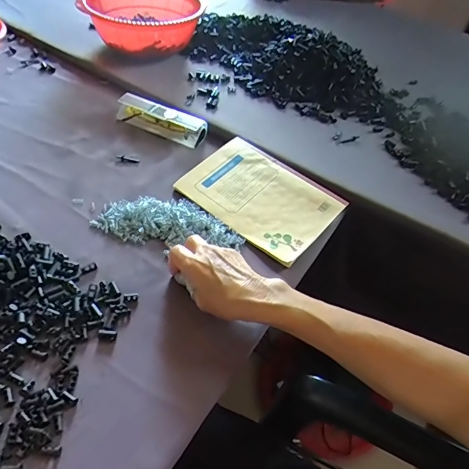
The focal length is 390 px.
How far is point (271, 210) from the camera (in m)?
0.549
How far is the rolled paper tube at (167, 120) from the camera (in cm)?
65.1
